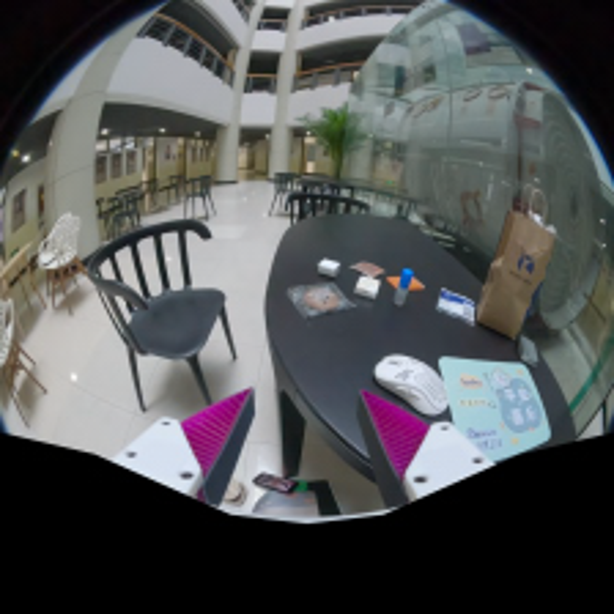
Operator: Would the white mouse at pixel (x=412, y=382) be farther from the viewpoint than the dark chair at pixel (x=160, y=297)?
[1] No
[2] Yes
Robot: [1]
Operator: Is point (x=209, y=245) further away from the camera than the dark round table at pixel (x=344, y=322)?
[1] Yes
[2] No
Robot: [1]
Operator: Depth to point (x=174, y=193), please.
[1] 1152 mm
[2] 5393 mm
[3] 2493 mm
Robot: [2]
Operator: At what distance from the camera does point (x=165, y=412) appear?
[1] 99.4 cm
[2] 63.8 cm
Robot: [1]
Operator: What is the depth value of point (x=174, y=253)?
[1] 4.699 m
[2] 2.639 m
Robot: [2]
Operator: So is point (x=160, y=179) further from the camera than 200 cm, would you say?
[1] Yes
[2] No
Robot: [1]
